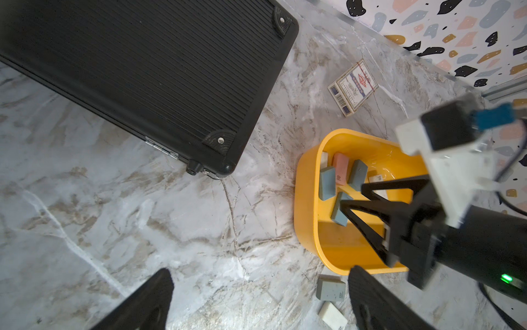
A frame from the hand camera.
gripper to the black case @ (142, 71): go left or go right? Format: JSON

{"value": "left"}

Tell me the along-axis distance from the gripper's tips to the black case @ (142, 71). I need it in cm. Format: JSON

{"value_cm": 11.8}

